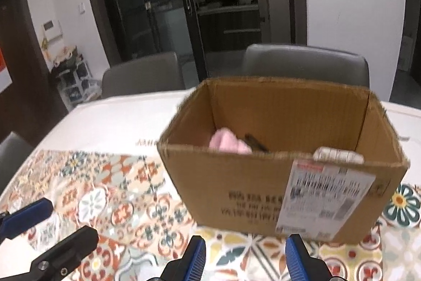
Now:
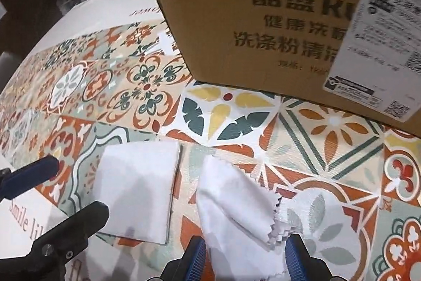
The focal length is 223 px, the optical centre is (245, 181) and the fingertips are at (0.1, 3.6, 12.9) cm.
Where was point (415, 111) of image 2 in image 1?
[335, 233]
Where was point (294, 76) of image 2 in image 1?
[257, 226]
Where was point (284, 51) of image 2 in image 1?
[249, 217]
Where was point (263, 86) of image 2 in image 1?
[240, 229]
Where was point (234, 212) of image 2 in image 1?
out of view
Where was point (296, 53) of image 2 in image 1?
[256, 217]
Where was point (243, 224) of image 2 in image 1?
out of view
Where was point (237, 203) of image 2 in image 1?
out of view
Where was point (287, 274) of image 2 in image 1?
out of view
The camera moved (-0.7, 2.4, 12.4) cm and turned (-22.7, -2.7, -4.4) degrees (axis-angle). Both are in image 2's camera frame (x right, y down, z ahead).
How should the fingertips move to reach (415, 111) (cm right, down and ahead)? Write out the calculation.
In image 1: (335, 233)
Lens distortion: too large to triangulate
Depth by eye ≈ 12.3 cm
Right of the camera ≈ 12.5 cm
Down from the camera ≈ -5.2 cm
Offset = (right, down, depth) − fingertips = (12.5, -5.2, 12.3) − (0.1, 3.6, 12.9) = (12.4, -8.8, -0.6) cm
Would the fingertips close on that exact spot? no
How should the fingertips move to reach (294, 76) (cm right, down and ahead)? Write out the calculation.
In image 1: (257, 226)
Lens distortion: too large to triangulate
Depth by eye ≈ 14.4 cm
Right of the camera ≈ 3.5 cm
Down from the camera ≈ -7.5 cm
Offset = (right, down, depth) − fingertips = (3.5, -7.5, 14.4) − (0.1, 3.6, 12.9) = (3.4, -11.1, 1.5) cm
Would the fingertips close on that exact spot? no
